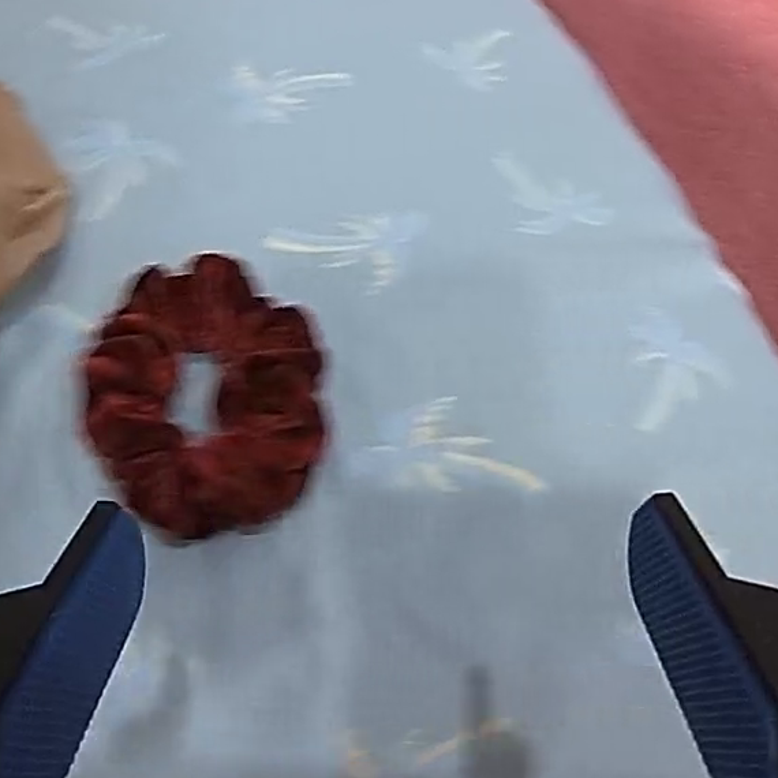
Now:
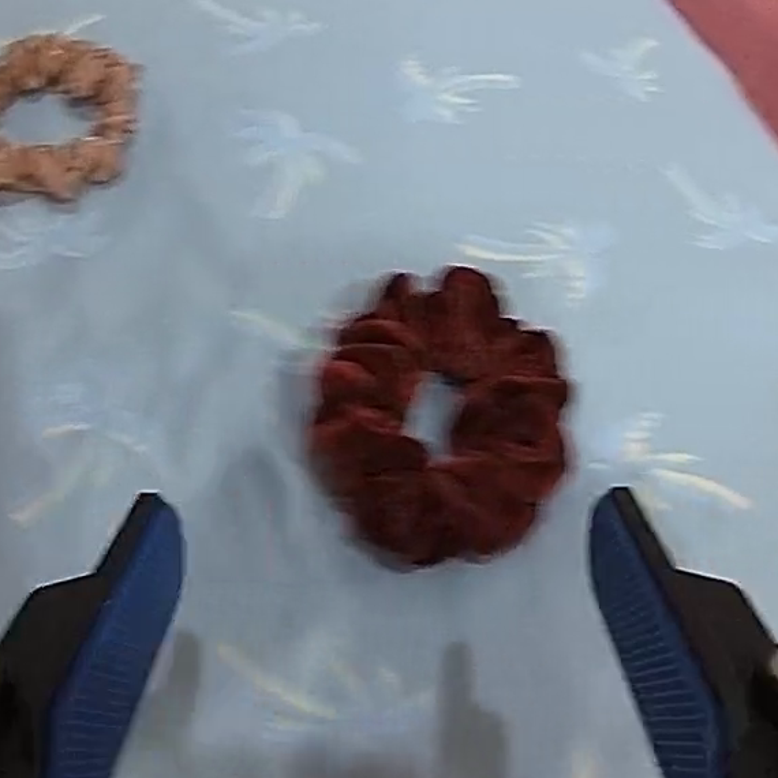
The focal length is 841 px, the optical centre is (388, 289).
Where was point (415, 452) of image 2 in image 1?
[169, 434]
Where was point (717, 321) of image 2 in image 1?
[531, 305]
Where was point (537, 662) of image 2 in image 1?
[303, 636]
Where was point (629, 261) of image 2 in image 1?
[442, 249]
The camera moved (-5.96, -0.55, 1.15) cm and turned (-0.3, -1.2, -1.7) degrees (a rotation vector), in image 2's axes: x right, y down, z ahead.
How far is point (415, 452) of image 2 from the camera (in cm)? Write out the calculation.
Match in image 1: (169, 434)
Lens distortion: small
Corrected for the turn = (169, 434) rotated by (0.3, 1.2, 1.7) degrees = (184, 422)
Disparity in x = 184 − 415 = -231 px
Pixels from centre = 184 − 388 = -204 px
Depth = (focal length × move right − pixels from centre × move ahead) / disparity = (841 × (-5.96) − (-204) × 1.15) / (-231) = (-5012.36 − (-234.6)) / (-231) = -4777.76 / (-231) = 20.7 cm
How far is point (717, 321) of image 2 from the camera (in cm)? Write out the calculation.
Match in image 1: (531, 305)
Lens distortion: too large to triangulate
Estimated depth ≈ 28.1 cm
